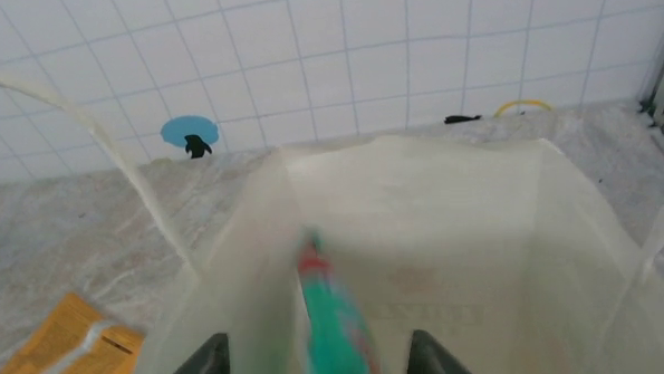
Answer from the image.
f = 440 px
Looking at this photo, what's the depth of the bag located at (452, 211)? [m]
approx. 0.208 meters

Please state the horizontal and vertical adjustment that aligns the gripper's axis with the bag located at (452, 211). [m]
right by 0.064 meters; down by 0.025 meters

